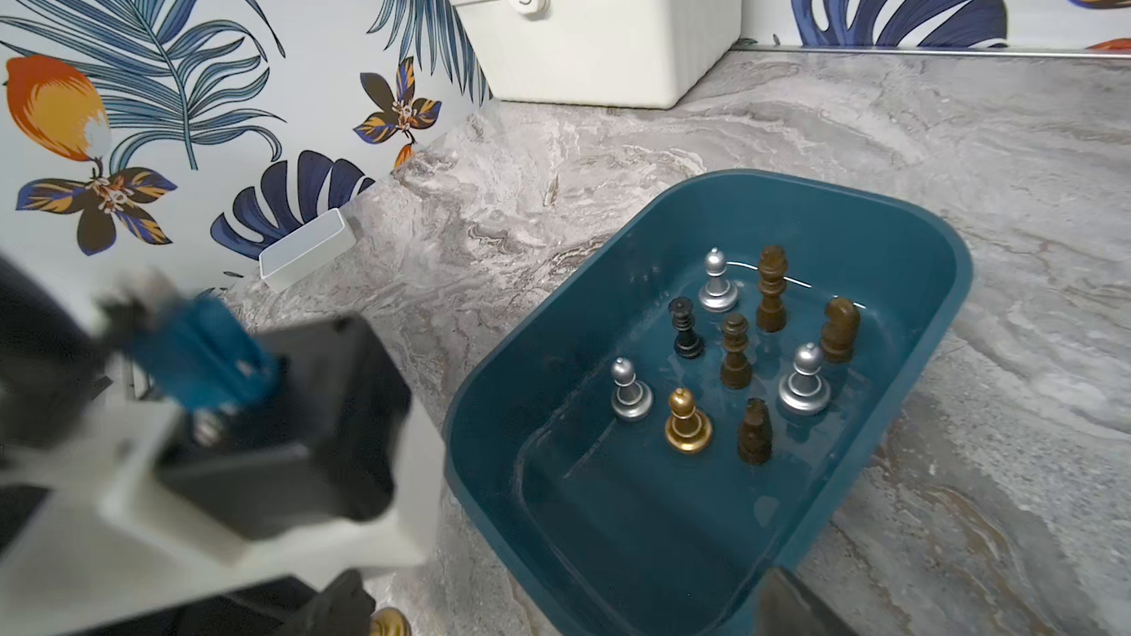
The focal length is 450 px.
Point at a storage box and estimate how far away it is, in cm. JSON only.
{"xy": [638, 21], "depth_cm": 44.6}
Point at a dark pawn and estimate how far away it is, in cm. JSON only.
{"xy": [688, 344], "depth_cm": 28.3}
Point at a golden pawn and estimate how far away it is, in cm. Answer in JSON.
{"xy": [688, 423], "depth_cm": 24.2}
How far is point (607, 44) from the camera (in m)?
0.48
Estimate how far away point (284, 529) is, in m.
0.08
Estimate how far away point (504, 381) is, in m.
0.26
